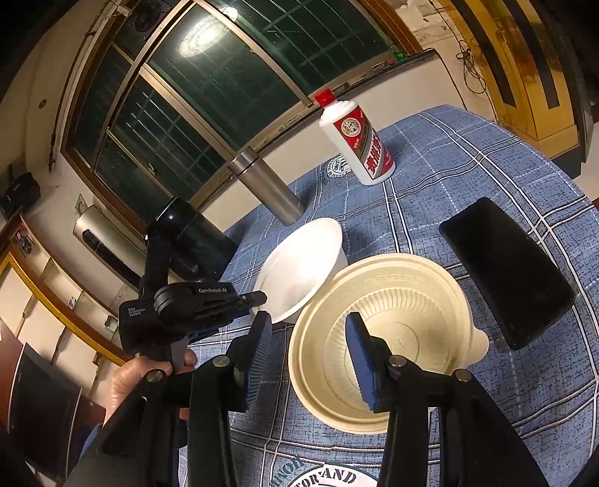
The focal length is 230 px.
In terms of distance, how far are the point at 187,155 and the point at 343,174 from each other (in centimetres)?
148.5

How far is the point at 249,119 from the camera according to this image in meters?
1.209

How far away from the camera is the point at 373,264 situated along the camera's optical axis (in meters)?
0.205

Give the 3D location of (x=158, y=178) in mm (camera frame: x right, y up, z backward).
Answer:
(-1237, 659, -1579)

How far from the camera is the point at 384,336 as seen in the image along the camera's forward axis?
0.197m

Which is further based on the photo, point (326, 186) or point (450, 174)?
point (326, 186)

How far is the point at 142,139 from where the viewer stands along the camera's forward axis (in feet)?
4.406

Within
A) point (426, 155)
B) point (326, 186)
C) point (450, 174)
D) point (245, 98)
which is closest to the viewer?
point (450, 174)

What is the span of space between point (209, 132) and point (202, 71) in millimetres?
445

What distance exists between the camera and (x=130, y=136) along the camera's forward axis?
1312mm

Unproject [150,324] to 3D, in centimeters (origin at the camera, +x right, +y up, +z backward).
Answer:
(-12.1, -5.3, -14.5)

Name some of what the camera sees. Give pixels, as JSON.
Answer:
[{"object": "black case", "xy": [505, 270]}, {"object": "cream ribbed bowl", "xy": [385, 337]}]

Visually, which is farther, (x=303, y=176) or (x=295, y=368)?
(x=303, y=176)

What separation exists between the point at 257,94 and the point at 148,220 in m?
1.607

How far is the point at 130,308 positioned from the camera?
5.74 inches

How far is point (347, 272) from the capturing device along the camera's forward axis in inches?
8.50

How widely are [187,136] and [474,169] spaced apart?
5.632ft

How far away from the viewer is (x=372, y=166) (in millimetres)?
360
